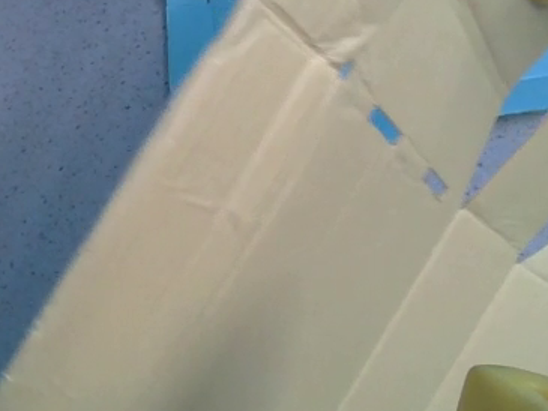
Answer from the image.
Depth-wise, along the approach, the paper box at (243, 362) lies in front of the fingers by 49 mm.
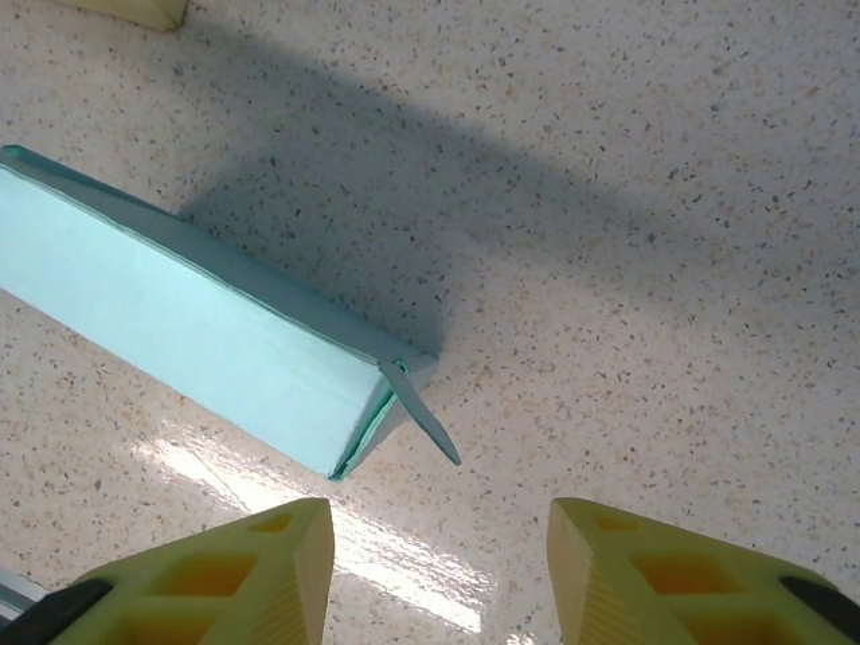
Depth-wise, along the approach, the paper box at (210, 321) lies in front of the fingers by 76 mm.
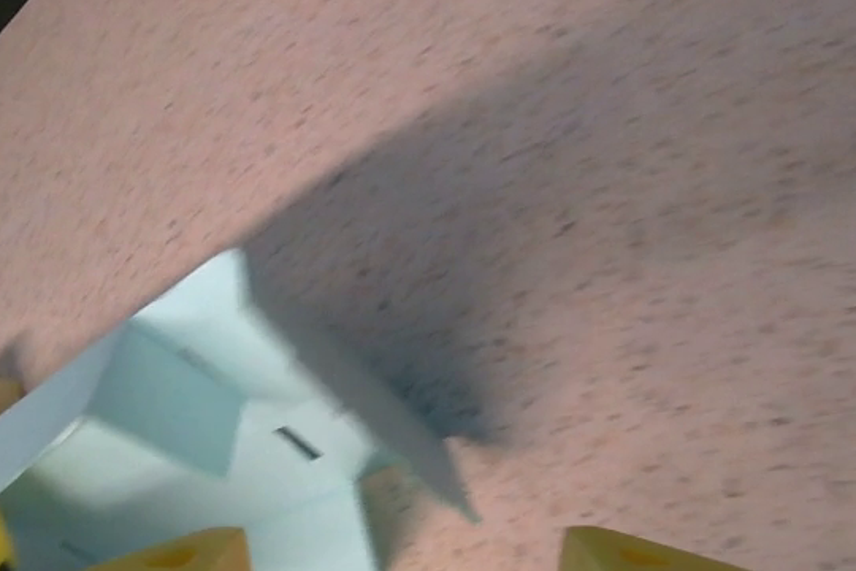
Depth-wise, along the approach, the paper box at (213, 411) lies in front of the fingers by 94 mm.
